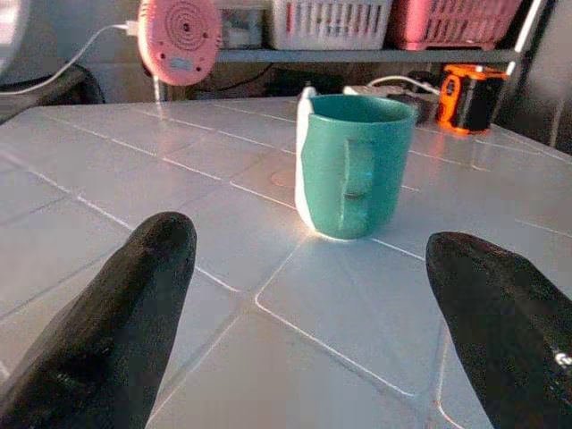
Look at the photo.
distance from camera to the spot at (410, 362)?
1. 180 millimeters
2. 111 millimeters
1
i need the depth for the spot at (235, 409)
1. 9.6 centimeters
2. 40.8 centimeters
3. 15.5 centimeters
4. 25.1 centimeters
3
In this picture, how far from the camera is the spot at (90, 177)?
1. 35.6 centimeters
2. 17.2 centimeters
1
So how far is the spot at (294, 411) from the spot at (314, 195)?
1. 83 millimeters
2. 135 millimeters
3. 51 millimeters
2
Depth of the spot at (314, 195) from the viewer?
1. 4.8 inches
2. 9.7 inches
2
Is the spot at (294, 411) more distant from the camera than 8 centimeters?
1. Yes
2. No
1
